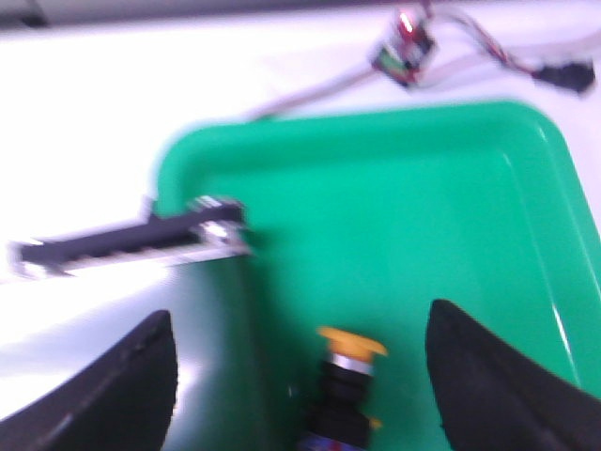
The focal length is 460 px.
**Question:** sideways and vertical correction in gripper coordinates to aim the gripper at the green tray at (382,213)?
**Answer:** 0.050 m right; 0.032 m down

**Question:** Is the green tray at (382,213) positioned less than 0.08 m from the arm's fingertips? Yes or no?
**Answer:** No

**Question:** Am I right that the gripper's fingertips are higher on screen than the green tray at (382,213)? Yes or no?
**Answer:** No

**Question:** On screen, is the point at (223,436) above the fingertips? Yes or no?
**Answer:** No

